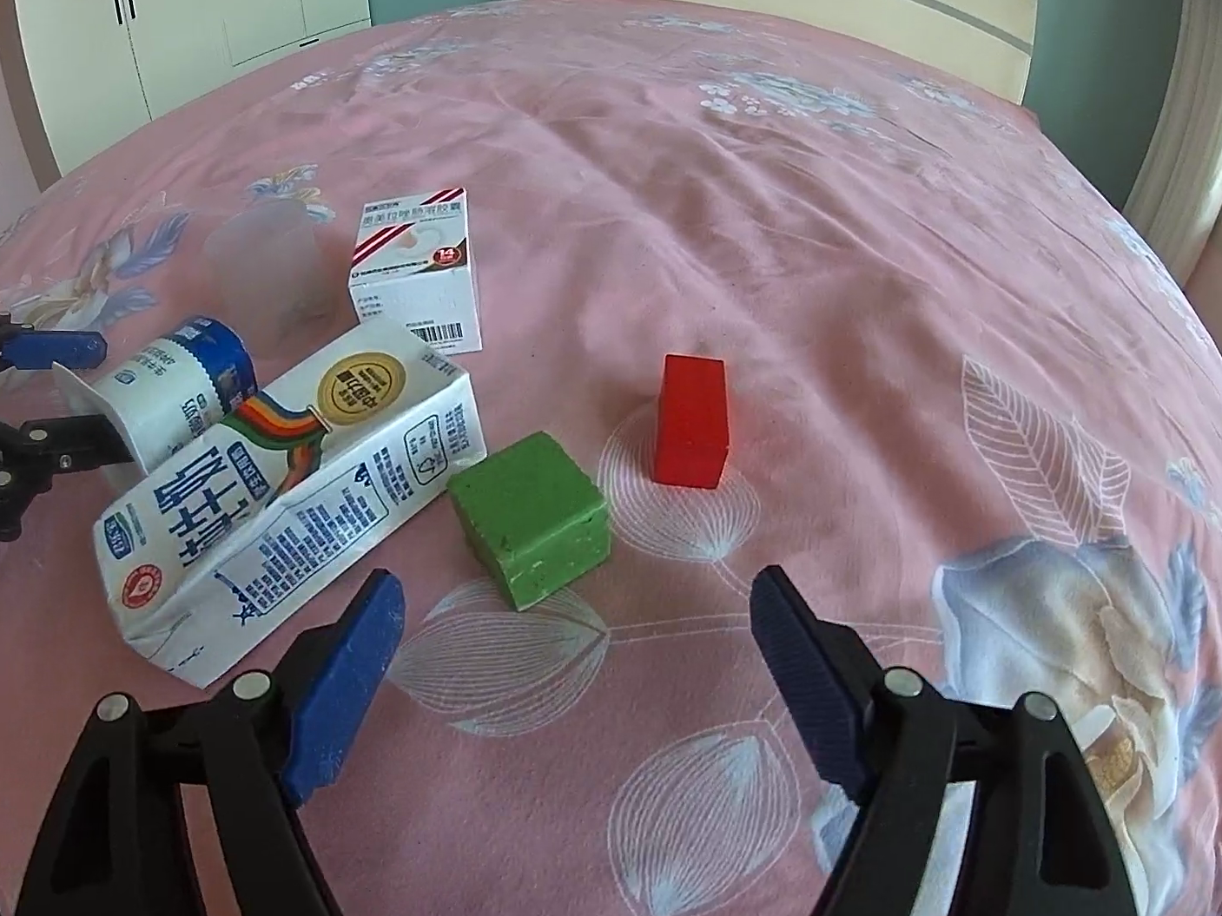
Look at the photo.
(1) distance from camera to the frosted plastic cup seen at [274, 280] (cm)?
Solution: 18.7
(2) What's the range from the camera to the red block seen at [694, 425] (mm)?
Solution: 152
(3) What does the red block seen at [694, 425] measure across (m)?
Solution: 0.021
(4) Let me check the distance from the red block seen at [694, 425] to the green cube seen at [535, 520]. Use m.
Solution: 0.059
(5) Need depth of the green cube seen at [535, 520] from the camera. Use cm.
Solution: 12.0
